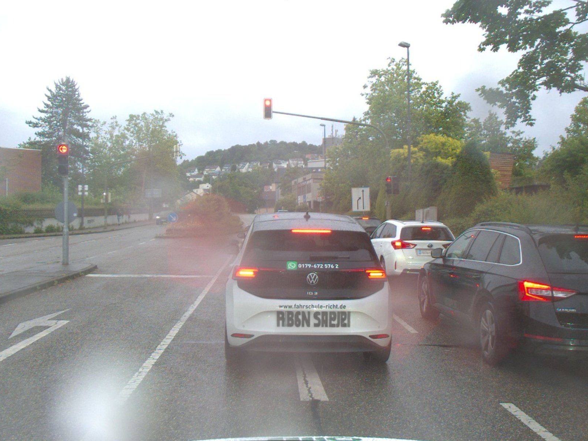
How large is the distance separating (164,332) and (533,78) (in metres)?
12.0

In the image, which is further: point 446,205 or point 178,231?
point 178,231

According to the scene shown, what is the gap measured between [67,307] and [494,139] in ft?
241

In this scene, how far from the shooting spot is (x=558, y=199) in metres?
20.9

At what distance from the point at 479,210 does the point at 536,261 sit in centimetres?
1691

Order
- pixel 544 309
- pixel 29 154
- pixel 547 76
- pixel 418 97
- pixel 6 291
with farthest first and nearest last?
pixel 29 154, pixel 418 97, pixel 547 76, pixel 6 291, pixel 544 309

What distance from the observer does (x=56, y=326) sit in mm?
8123

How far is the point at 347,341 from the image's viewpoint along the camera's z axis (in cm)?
576

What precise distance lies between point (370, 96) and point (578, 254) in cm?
5506

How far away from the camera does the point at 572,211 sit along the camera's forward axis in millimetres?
18214

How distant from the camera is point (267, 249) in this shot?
586 cm

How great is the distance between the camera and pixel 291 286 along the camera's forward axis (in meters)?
5.77

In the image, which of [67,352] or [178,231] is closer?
[67,352]

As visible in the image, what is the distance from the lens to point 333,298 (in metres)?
5.70

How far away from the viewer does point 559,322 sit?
5549 mm

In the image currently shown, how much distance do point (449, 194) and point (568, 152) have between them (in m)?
5.32

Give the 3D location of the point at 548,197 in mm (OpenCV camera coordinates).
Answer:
(9199, -805, 21623)

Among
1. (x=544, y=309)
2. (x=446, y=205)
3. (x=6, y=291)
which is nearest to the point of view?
(x=544, y=309)

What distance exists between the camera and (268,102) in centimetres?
2910

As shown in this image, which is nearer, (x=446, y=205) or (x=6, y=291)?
(x=6, y=291)

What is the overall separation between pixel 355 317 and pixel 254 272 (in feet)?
3.50

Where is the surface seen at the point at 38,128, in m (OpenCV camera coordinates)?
(-34.07, -11.61, 78.29)

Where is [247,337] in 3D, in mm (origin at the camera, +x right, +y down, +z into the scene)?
(-454, 1086, 5769)
